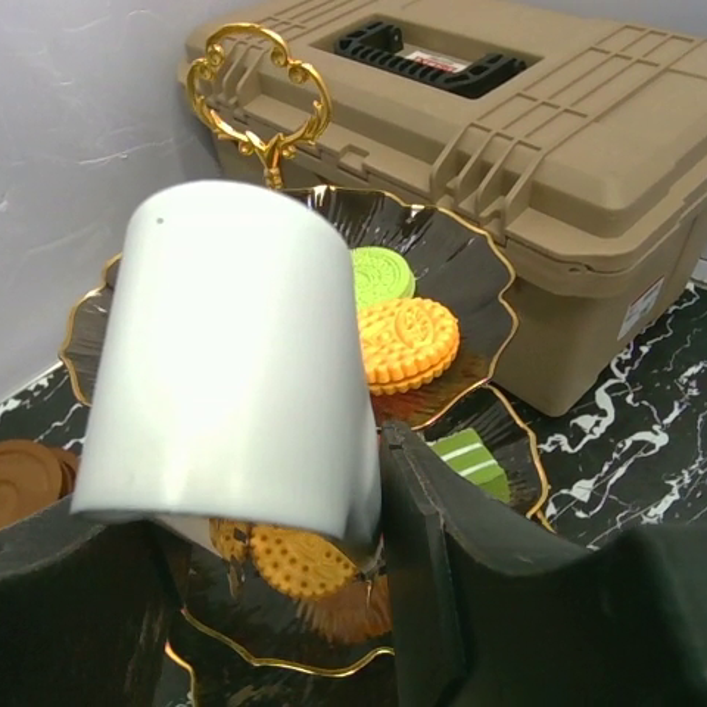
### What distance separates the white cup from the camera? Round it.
10 centimeters.

